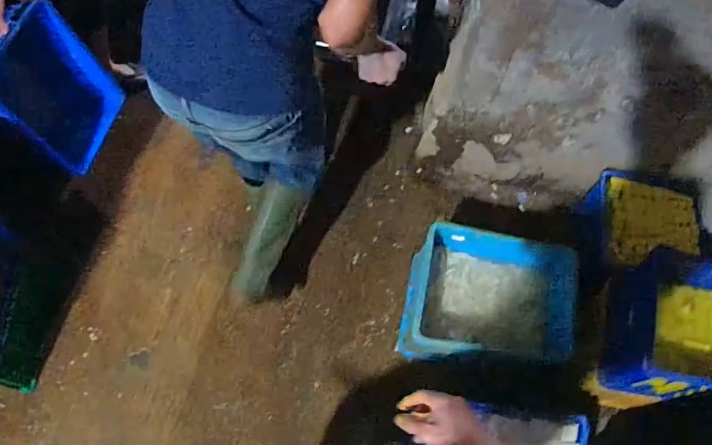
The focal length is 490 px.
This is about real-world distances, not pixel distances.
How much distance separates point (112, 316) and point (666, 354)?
1619 mm

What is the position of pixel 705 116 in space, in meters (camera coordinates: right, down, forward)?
(1.073, -0.278, 1.170)

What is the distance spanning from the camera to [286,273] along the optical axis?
1.489 metres

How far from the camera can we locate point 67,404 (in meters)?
1.207

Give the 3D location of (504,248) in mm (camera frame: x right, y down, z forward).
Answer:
(452, 87, 1428)

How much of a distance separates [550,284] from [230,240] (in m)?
1.012

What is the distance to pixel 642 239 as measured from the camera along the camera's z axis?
4.605 ft

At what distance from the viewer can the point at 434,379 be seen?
1.413m

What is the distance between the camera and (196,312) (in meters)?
1.423

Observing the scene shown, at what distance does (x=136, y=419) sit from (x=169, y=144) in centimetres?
99.5

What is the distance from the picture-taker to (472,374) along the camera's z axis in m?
1.428

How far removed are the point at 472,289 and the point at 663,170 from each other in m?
0.784

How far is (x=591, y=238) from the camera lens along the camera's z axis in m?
1.292

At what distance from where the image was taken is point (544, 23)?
1.081 metres

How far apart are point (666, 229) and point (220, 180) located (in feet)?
5.211

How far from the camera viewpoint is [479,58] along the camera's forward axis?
1.240 metres

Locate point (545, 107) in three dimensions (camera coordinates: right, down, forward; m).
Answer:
(0.583, -0.334, 1.373)
